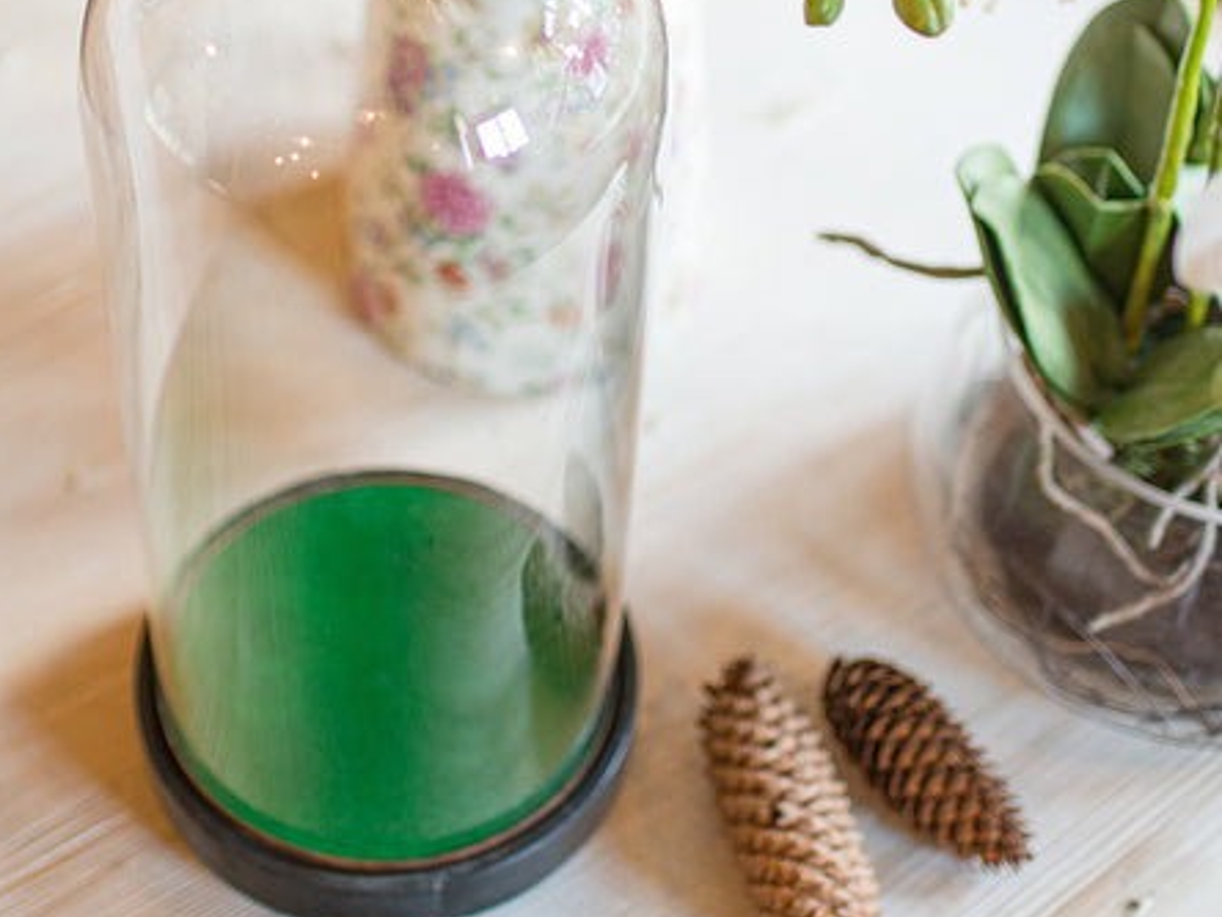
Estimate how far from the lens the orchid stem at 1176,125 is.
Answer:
Around 77.1 centimeters.
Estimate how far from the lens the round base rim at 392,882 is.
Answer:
Around 79.1 centimeters.
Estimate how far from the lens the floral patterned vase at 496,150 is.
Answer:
Around 80.2 centimeters.
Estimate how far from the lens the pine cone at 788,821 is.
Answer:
Around 80.6 centimeters.
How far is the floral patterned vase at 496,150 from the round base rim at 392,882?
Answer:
roughly 21.1 centimeters
